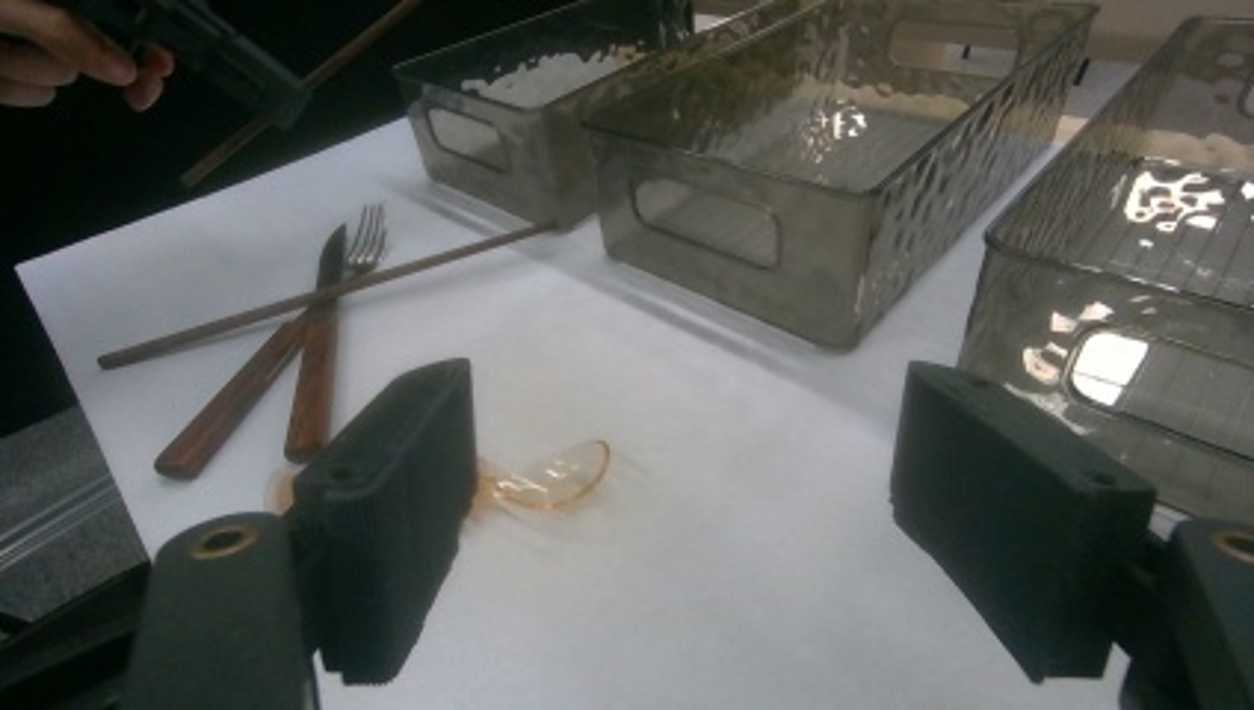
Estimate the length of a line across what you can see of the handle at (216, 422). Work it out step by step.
Actual size: about 9.4 cm
Opposite edges: (169, 474), (304, 328)
Apparent size = sqrt((304 - 169)^2 + (474 - 328)^2) = 199 px
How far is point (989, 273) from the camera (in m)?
0.200
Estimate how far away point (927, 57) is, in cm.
42.8
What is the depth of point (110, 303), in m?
0.385
